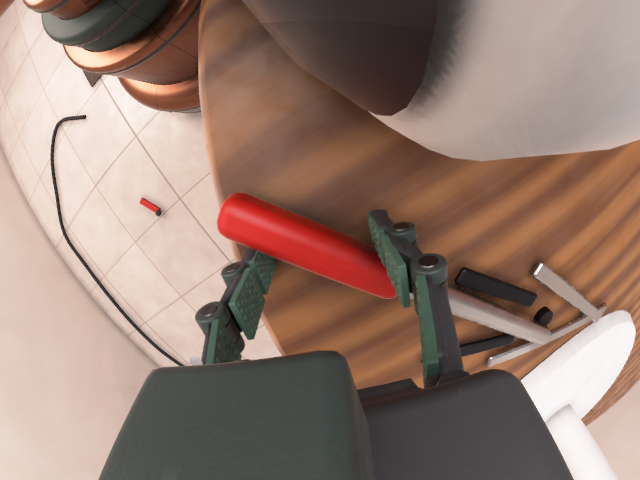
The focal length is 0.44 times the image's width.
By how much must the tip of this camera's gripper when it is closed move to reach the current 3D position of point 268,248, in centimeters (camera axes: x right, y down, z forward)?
(-3.0, -0.4, -1.0)

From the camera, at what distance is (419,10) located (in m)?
0.022

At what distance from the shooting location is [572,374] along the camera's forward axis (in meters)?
0.260

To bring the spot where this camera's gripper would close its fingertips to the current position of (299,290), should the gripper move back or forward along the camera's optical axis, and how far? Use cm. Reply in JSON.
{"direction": "forward", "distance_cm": 3.7}

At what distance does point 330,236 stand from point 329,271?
2.1 centimetres

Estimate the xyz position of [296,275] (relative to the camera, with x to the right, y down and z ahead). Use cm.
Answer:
(-1.7, 2.6, 20.4)

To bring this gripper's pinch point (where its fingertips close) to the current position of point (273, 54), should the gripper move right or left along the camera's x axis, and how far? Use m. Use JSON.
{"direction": "left", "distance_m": 0.029}

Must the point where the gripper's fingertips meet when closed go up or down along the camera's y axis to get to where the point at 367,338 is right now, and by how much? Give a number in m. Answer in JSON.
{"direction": "down", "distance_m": 0.076}

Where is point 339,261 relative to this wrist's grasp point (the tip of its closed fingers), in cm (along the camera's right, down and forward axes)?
(1.2, 0.4, -0.6)

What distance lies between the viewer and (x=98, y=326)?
1018mm

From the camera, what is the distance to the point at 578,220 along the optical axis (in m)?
0.193

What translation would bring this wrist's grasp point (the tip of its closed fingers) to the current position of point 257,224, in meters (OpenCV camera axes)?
(-0.035, -0.018, -0.016)

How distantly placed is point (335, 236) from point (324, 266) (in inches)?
0.76

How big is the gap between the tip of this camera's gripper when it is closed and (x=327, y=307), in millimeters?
63

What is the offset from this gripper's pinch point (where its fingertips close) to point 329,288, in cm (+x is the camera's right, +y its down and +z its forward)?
(0.7, 2.8, 3.7)

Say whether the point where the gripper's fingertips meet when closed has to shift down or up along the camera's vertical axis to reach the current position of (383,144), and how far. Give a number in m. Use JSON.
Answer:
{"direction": "up", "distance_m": 0.071}

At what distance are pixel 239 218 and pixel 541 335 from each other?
305mm

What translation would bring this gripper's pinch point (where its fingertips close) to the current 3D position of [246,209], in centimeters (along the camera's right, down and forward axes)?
(-4.2, -2.6, -1.7)

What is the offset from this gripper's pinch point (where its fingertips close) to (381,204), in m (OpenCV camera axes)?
(0.042, -0.033, 0.014)

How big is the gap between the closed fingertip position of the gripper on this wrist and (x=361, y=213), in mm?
42
